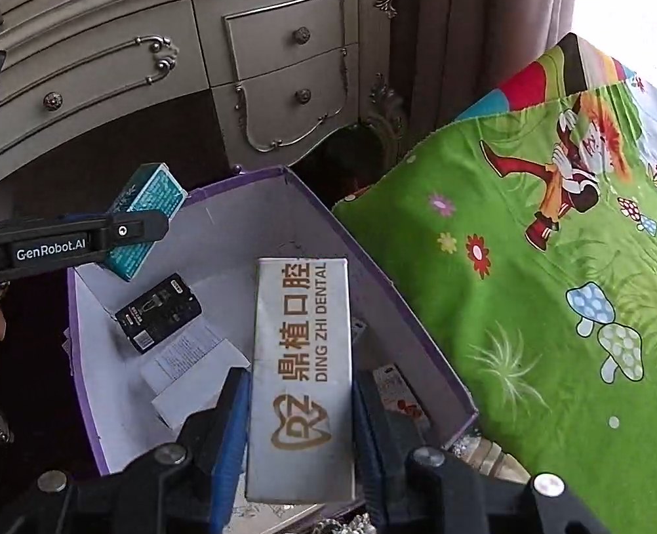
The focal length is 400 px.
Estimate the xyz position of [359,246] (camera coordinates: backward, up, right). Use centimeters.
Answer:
(-32.6, 1.7, 2.5)

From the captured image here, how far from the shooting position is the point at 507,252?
326 millimetres

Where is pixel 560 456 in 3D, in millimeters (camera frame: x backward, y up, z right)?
(-221, -128, 161)

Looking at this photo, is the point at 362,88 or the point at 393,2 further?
the point at 362,88

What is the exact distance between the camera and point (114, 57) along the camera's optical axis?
43.4 centimetres

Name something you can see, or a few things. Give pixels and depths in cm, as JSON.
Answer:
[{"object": "black box", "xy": [159, 315], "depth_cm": 37.8}, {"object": "green cartoon bedsheet", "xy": [591, 325], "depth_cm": 28.0}, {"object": "ornate cream dressing table", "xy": [165, 56], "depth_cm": 47.0}]

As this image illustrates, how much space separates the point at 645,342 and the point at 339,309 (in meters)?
0.315

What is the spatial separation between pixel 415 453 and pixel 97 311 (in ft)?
1.274

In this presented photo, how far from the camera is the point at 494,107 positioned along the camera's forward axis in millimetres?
349

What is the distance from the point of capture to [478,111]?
0.349 m

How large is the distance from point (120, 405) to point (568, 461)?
37.7cm

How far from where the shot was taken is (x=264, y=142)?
0.650 metres

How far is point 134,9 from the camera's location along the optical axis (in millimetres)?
394

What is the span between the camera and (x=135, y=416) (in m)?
0.337

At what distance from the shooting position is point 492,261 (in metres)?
0.318

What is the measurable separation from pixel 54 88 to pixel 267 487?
559mm

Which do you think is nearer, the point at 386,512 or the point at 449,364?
the point at 386,512

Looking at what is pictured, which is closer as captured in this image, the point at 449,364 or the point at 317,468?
the point at 317,468
